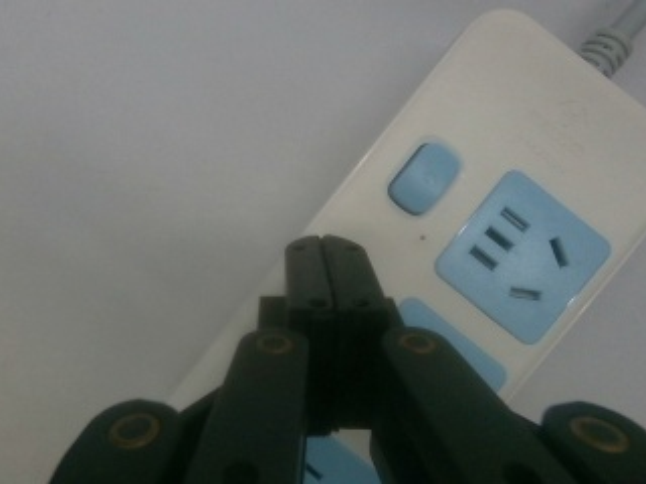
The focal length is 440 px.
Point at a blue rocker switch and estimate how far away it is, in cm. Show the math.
Location: (424, 178)
Endpoints: (402, 207), (447, 149)
Apparent span = √((447 − 402)² + (207 − 149)²) = 73 px
True span ≈ 1.9 cm
Depth = focal length × true span / apparent span = 440 × 1.9 / 73 = 11.5 cm
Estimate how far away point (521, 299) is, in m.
0.114
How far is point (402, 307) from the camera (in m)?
0.115
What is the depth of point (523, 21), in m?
0.116
